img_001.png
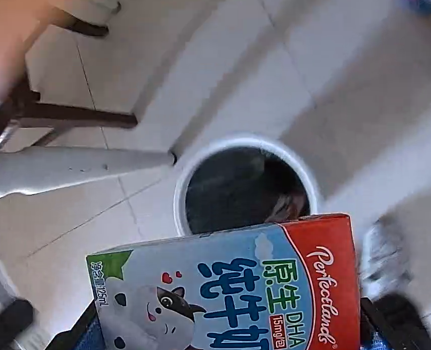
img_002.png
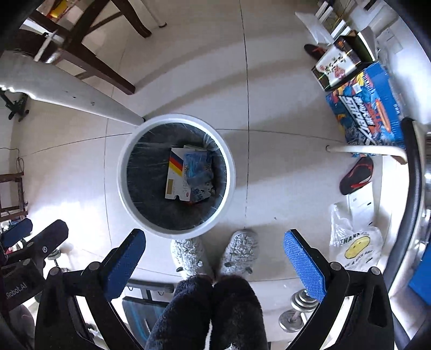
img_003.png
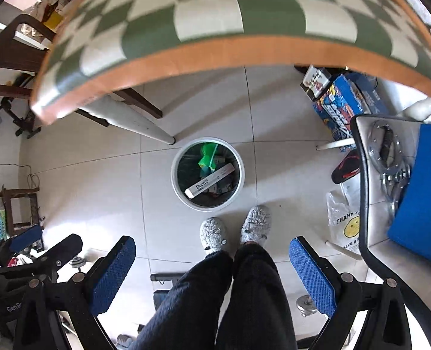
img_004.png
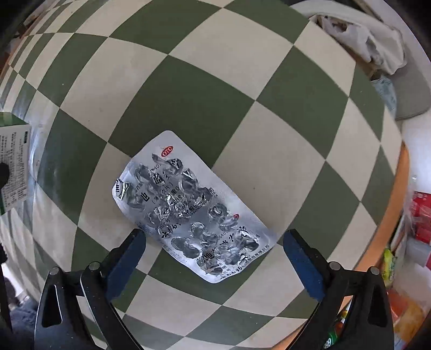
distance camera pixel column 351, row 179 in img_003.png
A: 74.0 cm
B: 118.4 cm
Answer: A
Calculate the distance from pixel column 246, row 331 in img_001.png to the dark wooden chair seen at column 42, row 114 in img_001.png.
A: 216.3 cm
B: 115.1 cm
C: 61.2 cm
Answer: C
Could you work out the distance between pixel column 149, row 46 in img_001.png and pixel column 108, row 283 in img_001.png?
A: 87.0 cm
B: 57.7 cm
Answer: A
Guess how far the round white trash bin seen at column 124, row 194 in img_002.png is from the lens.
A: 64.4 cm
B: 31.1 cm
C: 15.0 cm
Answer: B
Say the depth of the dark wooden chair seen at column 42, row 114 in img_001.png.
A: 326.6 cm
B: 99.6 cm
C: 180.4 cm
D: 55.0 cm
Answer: D
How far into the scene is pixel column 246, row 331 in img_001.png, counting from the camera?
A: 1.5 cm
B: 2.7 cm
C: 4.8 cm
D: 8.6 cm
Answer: D
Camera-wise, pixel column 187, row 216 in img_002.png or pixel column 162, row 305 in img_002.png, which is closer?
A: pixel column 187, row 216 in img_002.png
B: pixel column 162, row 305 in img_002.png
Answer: A
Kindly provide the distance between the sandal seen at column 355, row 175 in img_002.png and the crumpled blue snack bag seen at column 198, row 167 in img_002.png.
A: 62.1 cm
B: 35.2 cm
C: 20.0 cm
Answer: A
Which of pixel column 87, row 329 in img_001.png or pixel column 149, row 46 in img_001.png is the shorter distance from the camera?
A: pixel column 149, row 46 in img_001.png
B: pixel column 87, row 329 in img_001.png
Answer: B
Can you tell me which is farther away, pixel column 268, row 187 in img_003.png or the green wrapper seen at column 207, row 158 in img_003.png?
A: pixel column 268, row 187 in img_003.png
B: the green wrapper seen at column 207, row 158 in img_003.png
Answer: A
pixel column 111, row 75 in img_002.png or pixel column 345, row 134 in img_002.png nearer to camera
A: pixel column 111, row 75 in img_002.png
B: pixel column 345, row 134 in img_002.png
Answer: A
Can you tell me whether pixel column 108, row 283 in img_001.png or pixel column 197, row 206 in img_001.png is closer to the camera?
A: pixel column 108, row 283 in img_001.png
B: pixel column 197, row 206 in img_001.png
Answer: A
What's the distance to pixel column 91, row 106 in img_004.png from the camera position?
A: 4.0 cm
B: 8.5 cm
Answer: B
